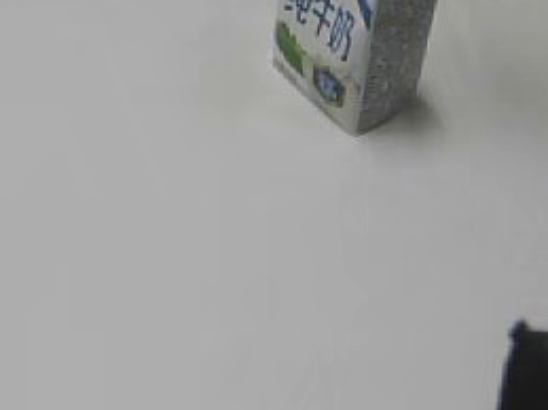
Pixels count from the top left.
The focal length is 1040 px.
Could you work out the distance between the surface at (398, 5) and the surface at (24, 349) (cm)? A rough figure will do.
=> roughly 21 cm
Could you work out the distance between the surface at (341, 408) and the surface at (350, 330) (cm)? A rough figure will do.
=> roughly 4 cm
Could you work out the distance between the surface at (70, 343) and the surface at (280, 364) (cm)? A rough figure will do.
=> roughly 8 cm
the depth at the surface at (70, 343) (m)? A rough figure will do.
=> roughly 0.41 m
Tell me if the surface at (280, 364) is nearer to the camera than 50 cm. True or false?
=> true
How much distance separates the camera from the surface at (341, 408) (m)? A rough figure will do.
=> roughly 0.39 m
